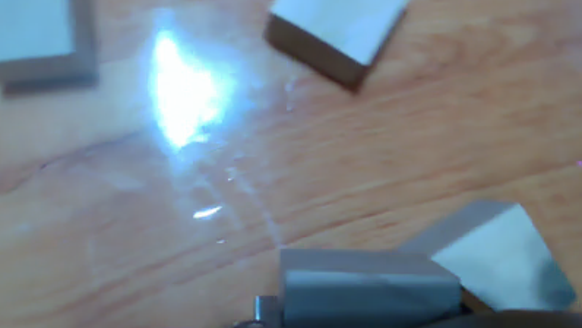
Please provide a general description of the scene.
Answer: The image shows a slightly blurred view of a glossy, wood-grained surface with several pale-topped, block-like objects placed on it. A bright bluish-white reflection appears towards the upper left, and a grey object, possibly part of the gripper, is visible at the bottom.
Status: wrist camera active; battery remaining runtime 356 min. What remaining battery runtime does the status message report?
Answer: 356 min
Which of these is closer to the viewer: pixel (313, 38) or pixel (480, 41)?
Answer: I'd say pixel (313, 38).
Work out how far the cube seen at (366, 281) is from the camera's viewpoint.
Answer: The cube seen at (366, 281) sits about 18.2 cm away.
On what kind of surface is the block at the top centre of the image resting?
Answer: The block is resting on a surface with a wood-grain appearance.
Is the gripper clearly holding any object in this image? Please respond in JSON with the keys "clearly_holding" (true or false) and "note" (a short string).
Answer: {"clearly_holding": false, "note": "A block-like object lies close to the gripper, but no grasp is clearly visible."}
